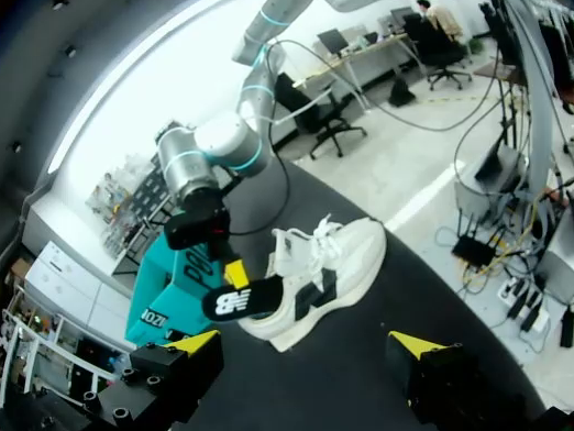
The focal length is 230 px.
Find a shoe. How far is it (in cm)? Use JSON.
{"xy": [328, 268], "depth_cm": 35.2}
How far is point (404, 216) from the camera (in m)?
1.36
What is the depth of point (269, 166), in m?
0.94
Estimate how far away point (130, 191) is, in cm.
234.4
